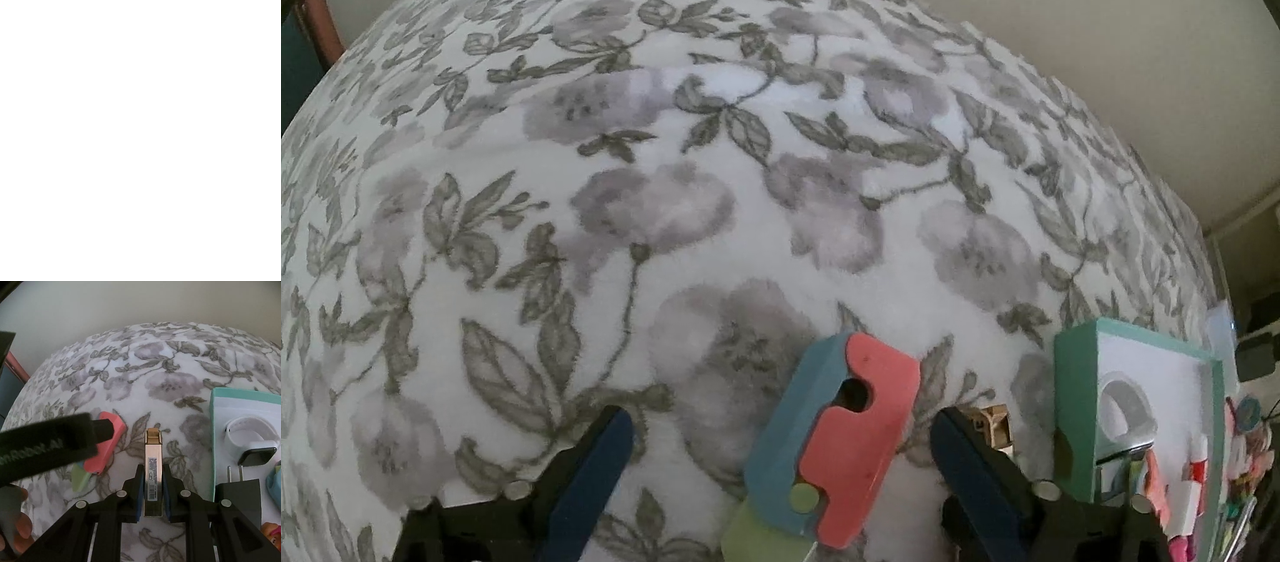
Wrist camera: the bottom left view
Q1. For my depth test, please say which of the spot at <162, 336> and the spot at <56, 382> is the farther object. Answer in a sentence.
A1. It would be the spot at <56, 382>.

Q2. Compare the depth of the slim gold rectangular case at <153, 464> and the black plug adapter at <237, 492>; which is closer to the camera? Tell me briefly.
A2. the black plug adapter

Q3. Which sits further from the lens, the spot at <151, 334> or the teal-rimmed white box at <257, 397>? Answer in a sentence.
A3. The spot at <151, 334>, it's more distant.

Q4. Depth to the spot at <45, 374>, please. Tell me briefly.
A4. Maybe 40.8 cm.

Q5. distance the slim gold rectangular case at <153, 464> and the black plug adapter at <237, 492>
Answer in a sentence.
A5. I get 7.4 cm.

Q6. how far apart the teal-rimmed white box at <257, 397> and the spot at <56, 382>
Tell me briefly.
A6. Looks like 42.9 cm.

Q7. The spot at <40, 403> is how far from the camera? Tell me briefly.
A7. Estimated at 28.0 cm.

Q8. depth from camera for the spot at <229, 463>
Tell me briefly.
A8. Maybe 10.1 cm.

